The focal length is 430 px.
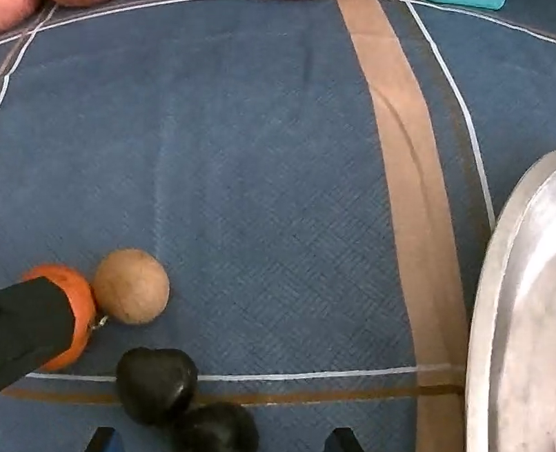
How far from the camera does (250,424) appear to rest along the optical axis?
11.2 centimetres

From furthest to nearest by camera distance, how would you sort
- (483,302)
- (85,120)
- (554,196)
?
(85,120), (554,196), (483,302)

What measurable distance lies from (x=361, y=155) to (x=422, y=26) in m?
0.11

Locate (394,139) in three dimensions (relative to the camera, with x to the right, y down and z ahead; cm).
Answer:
(4.8, -3.7, 17.0)

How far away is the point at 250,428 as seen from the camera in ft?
0.36

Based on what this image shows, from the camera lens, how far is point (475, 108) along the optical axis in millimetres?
181

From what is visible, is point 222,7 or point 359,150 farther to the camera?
point 222,7

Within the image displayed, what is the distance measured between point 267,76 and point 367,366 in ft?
0.43

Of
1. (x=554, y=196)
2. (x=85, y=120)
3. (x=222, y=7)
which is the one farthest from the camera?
(x=222, y=7)

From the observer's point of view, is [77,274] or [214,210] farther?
[214,210]

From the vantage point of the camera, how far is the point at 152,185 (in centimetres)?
16.2

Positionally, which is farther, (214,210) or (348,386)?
(214,210)

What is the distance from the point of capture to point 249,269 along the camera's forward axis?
146mm

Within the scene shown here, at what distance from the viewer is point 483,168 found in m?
0.17

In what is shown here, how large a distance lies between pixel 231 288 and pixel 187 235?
26mm

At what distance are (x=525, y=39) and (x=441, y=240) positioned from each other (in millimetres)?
184

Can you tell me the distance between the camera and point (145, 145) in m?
0.17

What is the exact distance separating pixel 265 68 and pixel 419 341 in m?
0.14

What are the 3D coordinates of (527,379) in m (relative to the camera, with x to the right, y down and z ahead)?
(0.095, 0.050, 0.131)

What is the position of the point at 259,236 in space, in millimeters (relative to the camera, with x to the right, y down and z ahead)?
(-6, 4, 152)

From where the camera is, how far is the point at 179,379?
0.12 meters

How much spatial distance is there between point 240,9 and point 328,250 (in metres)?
0.15

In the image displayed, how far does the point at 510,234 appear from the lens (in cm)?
12.4
